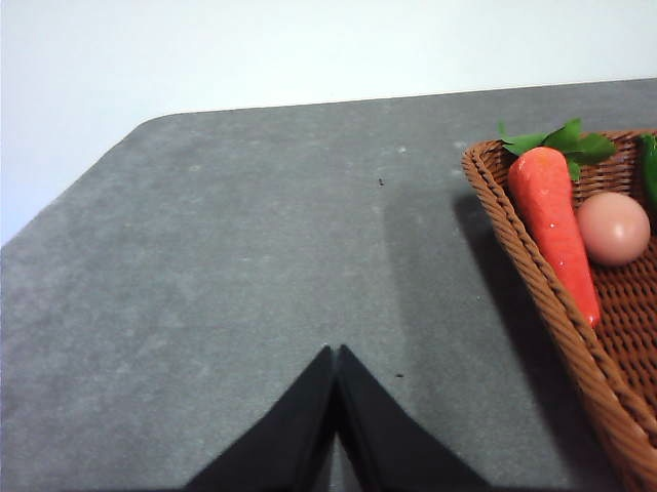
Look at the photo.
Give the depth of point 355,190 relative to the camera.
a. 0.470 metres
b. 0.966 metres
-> a. 0.470 metres
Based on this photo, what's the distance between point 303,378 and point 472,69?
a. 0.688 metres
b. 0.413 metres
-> a. 0.688 metres
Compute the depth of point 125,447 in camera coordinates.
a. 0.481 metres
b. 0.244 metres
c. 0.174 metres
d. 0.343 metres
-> b. 0.244 metres
